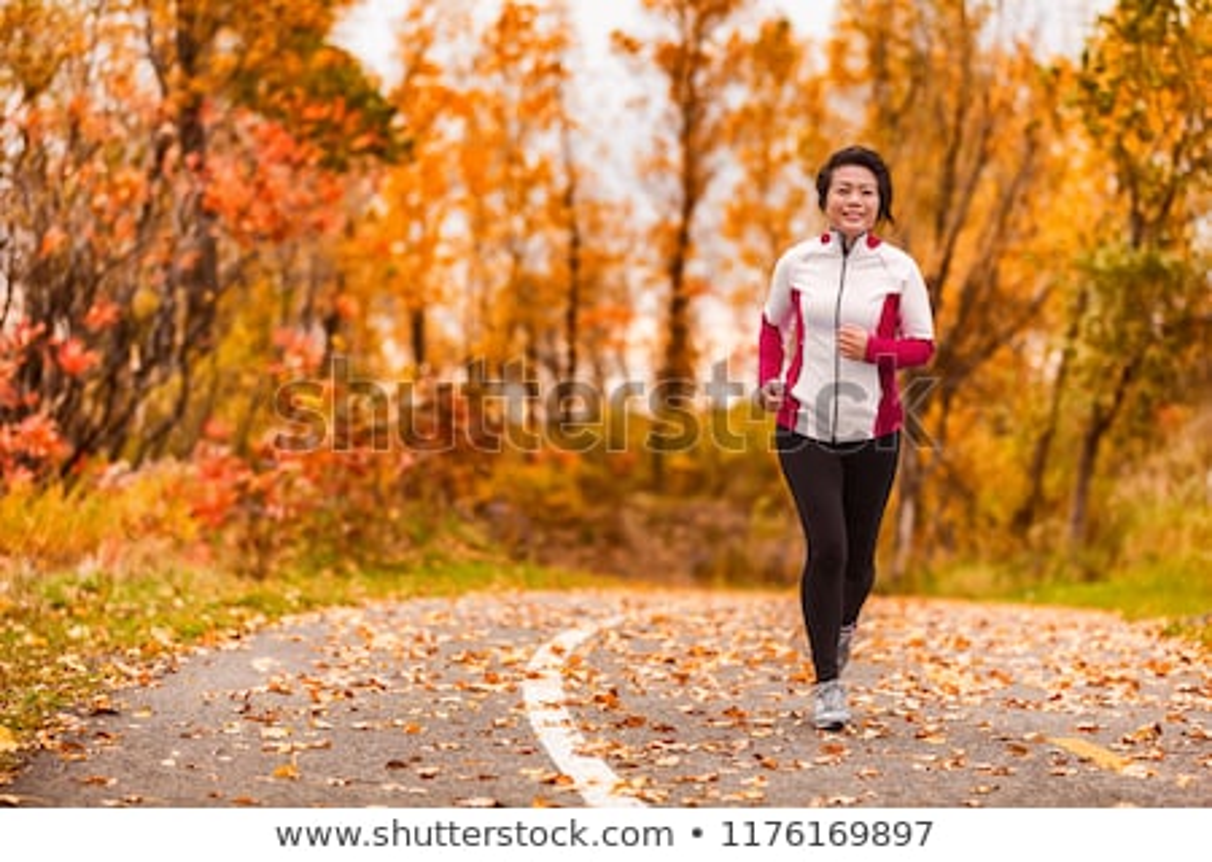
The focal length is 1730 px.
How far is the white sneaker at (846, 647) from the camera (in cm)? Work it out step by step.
Opposite edges: (849, 625), (840, 676)
True span across the line of sight ≈ 23.8 cm
Apparent span = sqrt((849 - 840)^2 + (676 - 625)^2) = 52 px
Depth = focal length * true span / apparent span = 1730 * 23.8 / 52 = 791.8 cm
